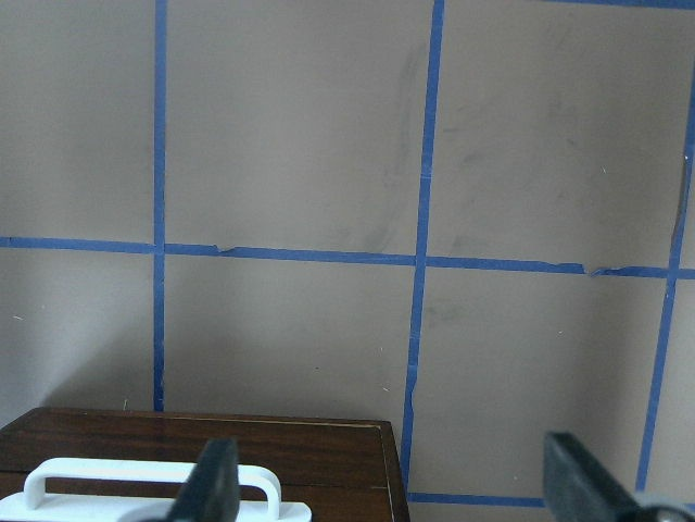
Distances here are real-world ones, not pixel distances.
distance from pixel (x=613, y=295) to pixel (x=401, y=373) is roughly 21.5 cm
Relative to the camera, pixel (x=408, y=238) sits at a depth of 46.9 cm.
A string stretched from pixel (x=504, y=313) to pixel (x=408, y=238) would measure 11.7 cm.
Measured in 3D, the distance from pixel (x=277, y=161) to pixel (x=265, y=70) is 8.1 cm.
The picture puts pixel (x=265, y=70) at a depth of 44.8 cm.
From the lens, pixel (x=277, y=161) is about 45.9 cm away.
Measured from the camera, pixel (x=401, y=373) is 48.7 cm away.
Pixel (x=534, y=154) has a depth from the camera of 46.0 cm.
